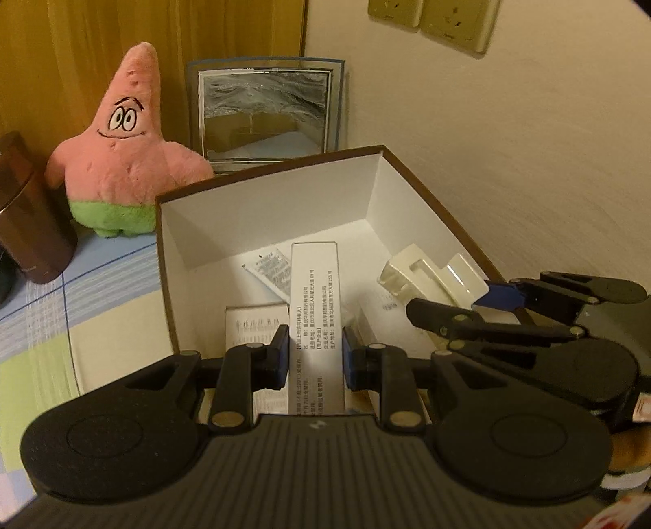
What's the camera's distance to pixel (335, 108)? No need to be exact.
39 cm
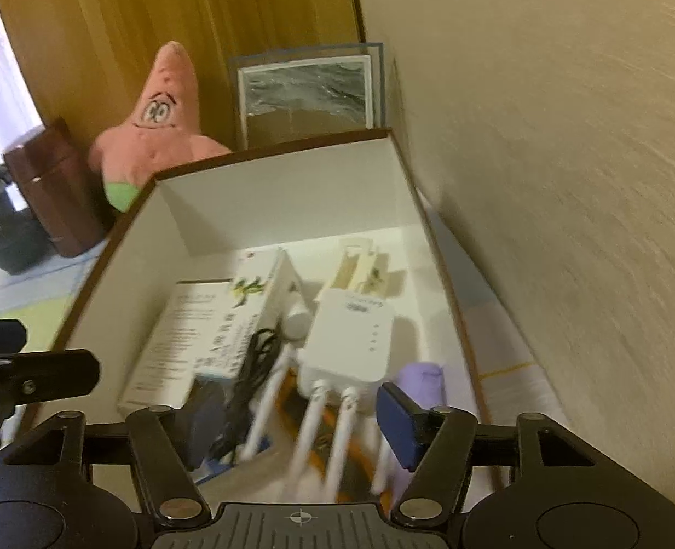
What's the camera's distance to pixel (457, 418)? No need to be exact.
9 cm
